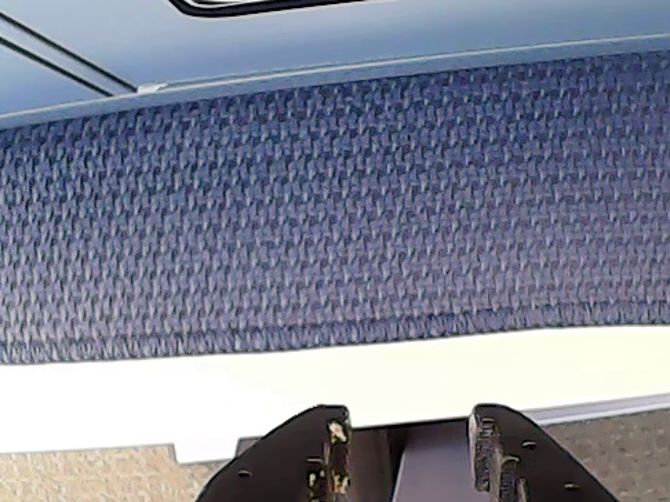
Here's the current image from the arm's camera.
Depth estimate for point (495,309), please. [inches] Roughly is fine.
13 in

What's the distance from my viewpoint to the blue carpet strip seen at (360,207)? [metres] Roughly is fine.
0.33 m

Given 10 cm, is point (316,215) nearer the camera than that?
no

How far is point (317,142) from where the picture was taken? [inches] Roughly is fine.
13 in

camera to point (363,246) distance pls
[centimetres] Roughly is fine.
33 cm

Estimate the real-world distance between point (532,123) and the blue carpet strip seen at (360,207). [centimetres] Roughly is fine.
7 cm

